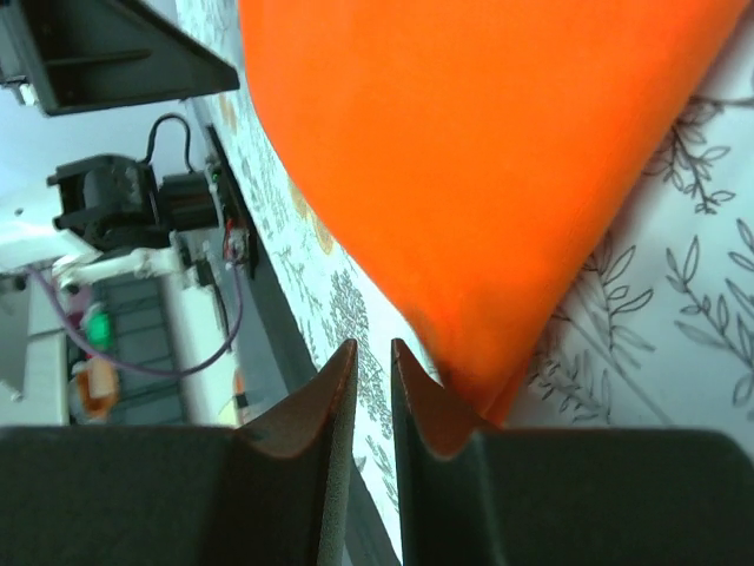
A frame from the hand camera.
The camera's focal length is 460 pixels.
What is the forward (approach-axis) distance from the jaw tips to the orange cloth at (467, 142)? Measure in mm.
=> 12 mm
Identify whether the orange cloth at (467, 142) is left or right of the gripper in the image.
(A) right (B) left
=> (A) right
